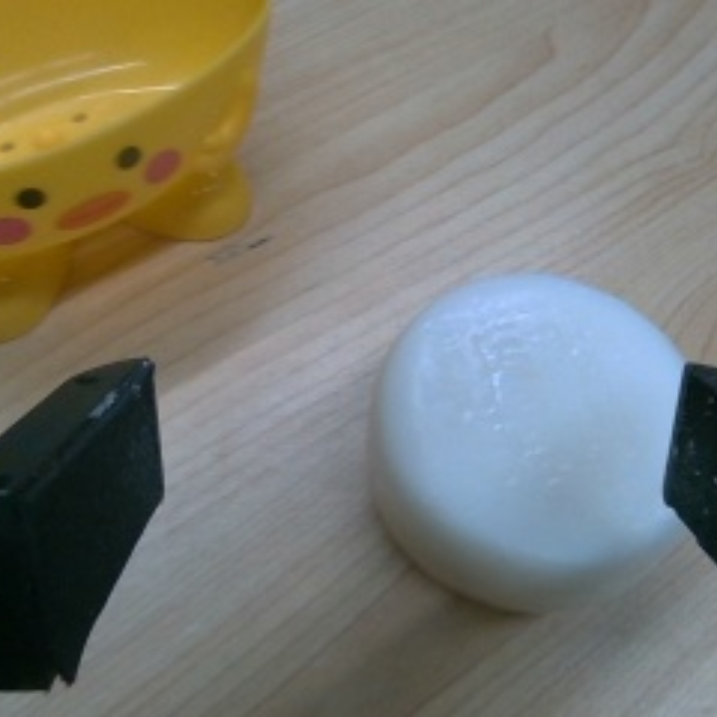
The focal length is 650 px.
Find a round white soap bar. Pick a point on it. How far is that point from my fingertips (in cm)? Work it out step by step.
Where the fingertips would meet: pixel (405, 402), depth ≈ 11.4 cm
Round white soap bar: pixel (524, 416), depth ≈ 11.8 cm
Ahead = object depth − fingertip depth = 11.8 − 11.4 = 0.4 cm
Right of the fingertips ≈ 2.2 cm
Down from the fingertips ≈ 0.3 cm
Straight-line distance = √(ahead² + right² + down²) = √(0.4² + 2.2² + 0.3²) = 2.3 cm
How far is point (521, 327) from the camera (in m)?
0.13
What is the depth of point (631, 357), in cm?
12.4
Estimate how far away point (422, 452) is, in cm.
11.7
